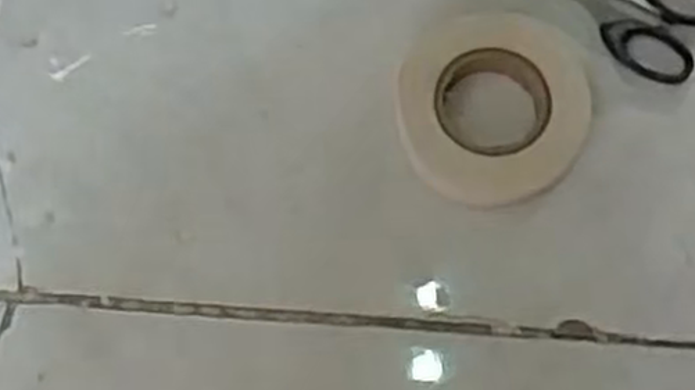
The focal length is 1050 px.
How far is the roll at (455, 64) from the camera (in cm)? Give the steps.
Edge pixels: (396, 109), (592, 109)
True span ≈ 9.9 cm
Span in pixels = 592 - 396 = 196 px
Distance from the camera = focal length * true span / span in pixels = 1050 * 9.9 / 196 = 53.0 cm
